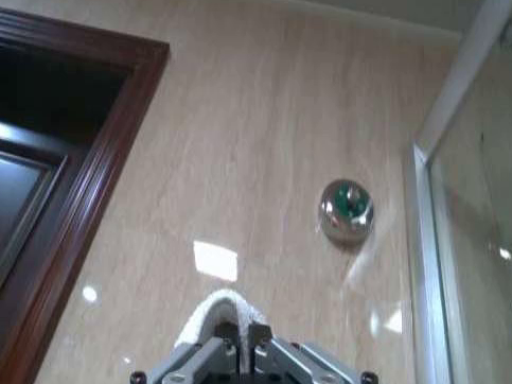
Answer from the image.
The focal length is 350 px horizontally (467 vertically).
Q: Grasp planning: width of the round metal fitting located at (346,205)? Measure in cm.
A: About 8.6 cm across.
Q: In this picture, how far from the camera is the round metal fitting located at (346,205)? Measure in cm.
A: Its depth is about 56.2 cm.
